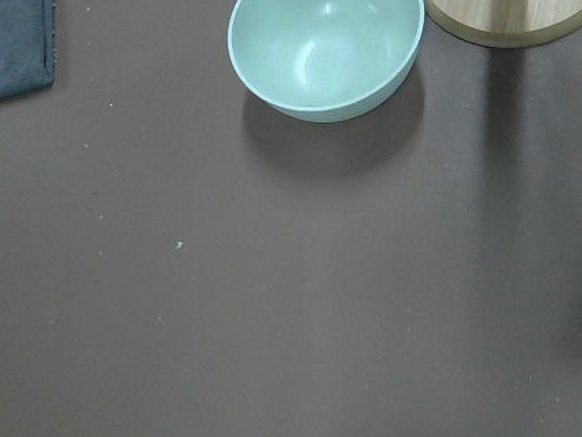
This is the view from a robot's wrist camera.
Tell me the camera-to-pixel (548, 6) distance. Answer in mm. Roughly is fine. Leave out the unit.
424
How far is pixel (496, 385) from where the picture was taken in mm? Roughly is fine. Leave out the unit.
371
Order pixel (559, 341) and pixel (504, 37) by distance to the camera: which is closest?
pixel (559, 341)
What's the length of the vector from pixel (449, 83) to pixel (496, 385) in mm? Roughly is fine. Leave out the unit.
208
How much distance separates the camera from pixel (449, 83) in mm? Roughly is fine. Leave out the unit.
440
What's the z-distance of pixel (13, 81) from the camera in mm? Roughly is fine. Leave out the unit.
543
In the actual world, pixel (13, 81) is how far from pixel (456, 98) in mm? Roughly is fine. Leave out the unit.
361
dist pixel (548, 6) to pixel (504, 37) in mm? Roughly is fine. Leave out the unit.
37
